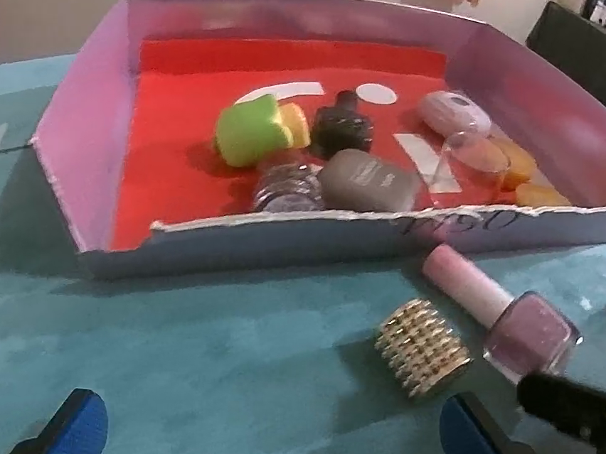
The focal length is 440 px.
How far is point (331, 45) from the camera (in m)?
0.31
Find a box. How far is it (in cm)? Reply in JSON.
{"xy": [592, 159], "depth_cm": 23.5}
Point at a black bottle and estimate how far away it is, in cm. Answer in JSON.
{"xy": [339, 127], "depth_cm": 23.3}
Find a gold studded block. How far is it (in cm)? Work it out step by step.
Pixel: (418, 345)
Opposite edges: (389, 367), (449, 325)
Size in pixels = sqrt((449 - 389)^2 + (367 - 325)^2) = 73 px
True size: about 2.6 cm
Distance = focal length * true size / size in pixels = 440 * 2.6 / 73 = 15.7 cm
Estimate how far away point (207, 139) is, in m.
0.25
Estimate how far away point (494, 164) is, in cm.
20.2
